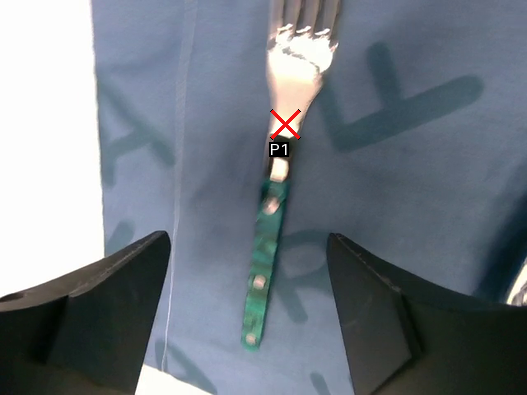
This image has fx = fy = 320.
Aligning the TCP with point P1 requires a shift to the right.
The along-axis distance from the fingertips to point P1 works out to 28 mm.
